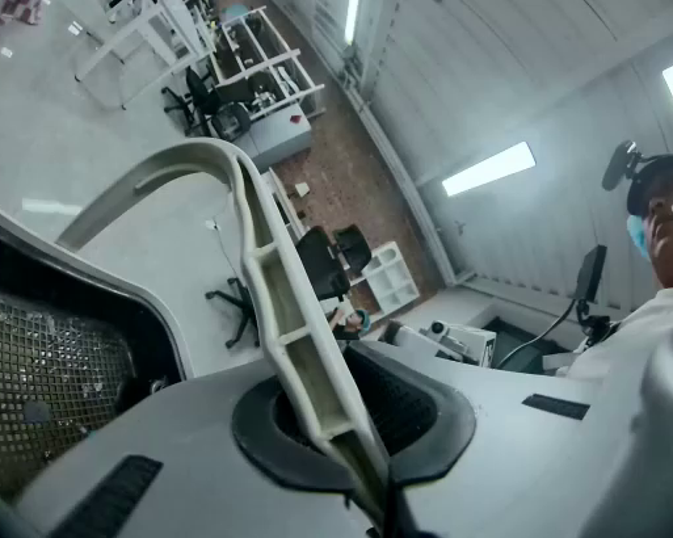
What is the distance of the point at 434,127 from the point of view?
1.858m

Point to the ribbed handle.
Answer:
(290,303)

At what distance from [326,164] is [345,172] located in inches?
13.31

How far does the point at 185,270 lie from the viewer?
3.961ft

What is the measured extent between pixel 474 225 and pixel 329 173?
2.207 meters

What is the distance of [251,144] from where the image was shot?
88.92 inches

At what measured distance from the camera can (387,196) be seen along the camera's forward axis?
292.6 centimetres

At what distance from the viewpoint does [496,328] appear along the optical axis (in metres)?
2.055

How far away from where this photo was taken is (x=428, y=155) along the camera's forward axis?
7.420 ft

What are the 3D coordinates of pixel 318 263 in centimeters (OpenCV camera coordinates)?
(-11.5, -3.6, 124.1)

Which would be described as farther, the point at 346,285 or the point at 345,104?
the point at 345,104

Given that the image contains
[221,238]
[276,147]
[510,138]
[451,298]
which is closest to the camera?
[510,138]

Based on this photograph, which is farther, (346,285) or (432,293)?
(432,293)

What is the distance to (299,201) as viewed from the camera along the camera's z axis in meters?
2.936

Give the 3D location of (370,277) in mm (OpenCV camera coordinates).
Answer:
(496, 129, 2876)

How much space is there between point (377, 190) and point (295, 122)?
1.572 m

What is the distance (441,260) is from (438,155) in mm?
1490

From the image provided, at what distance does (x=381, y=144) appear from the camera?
2621mm
